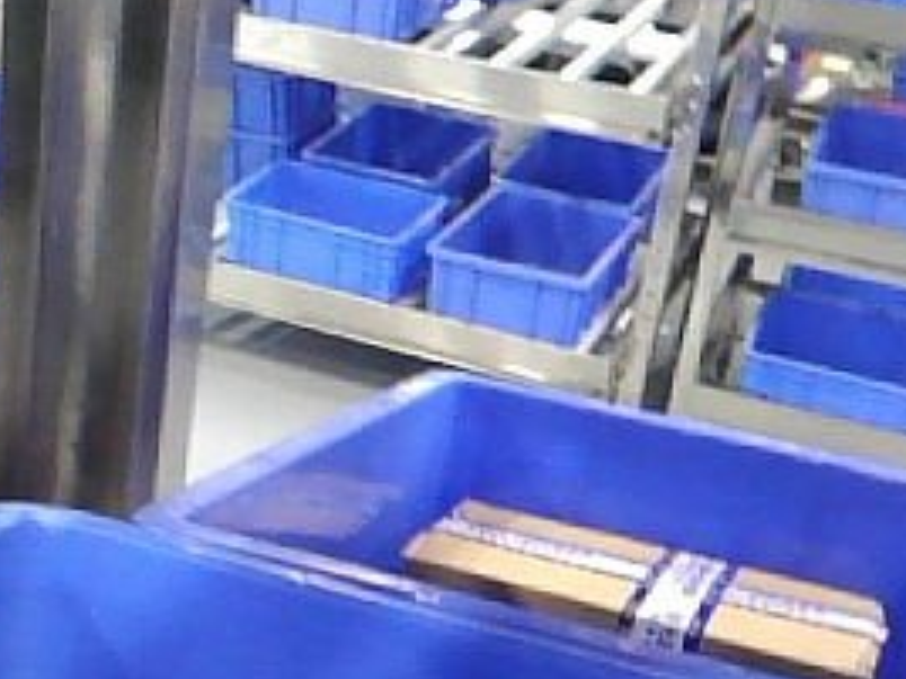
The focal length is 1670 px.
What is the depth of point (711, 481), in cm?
99.9
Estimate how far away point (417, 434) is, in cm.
96.1
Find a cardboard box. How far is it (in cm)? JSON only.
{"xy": [623, 586], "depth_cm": 89.5}
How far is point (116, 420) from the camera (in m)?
0.922
